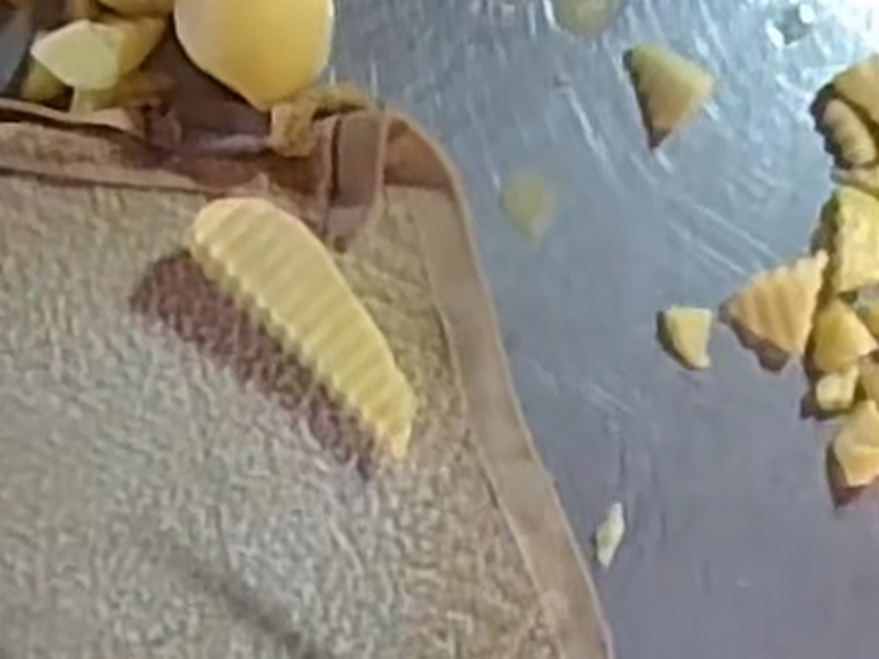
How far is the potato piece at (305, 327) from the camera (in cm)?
54.2
